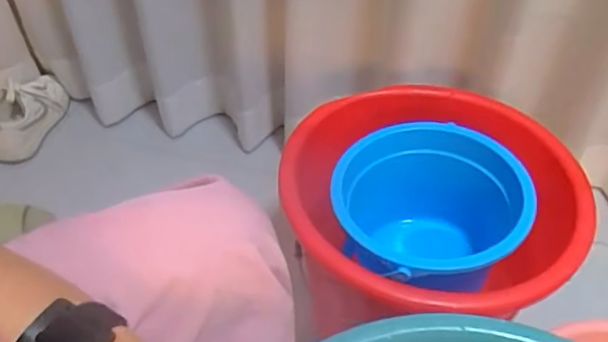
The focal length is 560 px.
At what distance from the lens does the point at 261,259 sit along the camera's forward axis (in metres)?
0.37

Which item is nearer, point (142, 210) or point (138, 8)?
point (142, 210)

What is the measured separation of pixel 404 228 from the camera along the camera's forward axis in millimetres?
744

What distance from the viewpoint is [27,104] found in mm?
1055

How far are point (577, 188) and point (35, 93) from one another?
93.8cm

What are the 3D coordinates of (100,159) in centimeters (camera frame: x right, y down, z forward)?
(-39.3, -2.1, 108.8)

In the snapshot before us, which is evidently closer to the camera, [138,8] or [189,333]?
[189,333]

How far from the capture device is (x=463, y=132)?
0.64m

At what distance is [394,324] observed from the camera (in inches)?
16.37

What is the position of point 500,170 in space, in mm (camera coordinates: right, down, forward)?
(225, 0, 645)

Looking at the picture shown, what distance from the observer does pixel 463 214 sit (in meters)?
0.72

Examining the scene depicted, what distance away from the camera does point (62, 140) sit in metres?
1.09

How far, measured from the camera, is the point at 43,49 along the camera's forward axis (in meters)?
1.07

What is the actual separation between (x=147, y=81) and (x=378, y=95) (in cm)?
53.6

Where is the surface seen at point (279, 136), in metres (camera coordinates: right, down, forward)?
(-0.048, -0.067, 1.083)

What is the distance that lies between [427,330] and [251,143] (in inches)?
28.84

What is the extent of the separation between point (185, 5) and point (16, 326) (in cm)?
79.1

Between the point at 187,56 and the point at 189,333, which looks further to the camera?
the point at 187,56

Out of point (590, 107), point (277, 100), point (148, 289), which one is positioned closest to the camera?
point (148, 289)

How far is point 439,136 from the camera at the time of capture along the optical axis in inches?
25.92

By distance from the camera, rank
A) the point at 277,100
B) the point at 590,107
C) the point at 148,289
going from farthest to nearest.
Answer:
1. the point at 277,100
2. the point at 590,107
3. the point at 148,289

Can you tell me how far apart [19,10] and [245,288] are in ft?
2.90

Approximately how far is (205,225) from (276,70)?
2.314 feet
